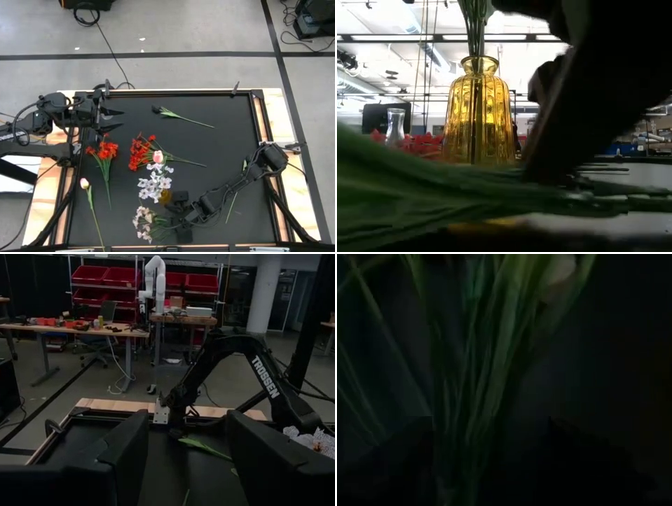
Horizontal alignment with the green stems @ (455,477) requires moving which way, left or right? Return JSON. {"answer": "left"}
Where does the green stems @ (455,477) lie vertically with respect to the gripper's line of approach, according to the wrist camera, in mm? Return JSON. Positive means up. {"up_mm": -21}
